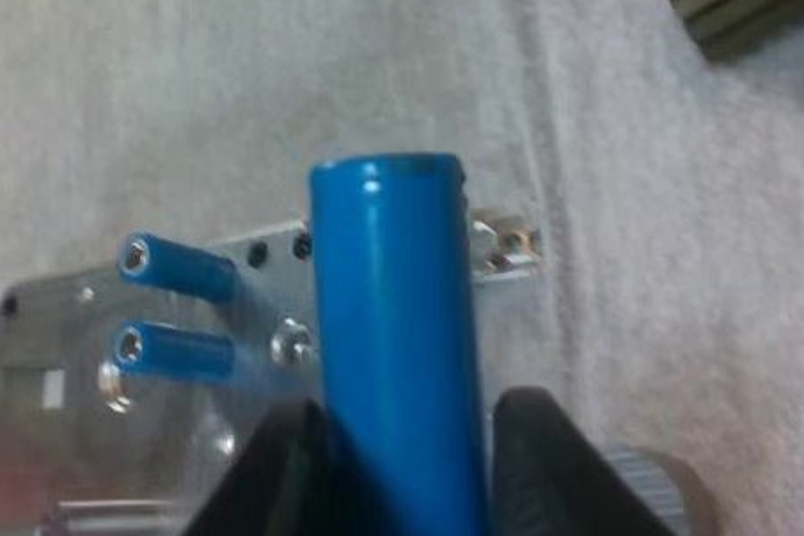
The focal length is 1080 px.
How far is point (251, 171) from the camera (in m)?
0.505
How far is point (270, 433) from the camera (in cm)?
9.1
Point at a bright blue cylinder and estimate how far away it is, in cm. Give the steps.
Pixel: (387, 355)
Edge pixels: (319, 359), (475, 348)
Apparent size = √((475 − 319)² + (359 − 348)²) = 156 px
Actual size ≈ 1.5 cm
Distance = focal length × actual size ÷ apparent size = 1080 × 1.5 ÷ 156 = 10.4 cm
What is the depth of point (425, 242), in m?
0.103
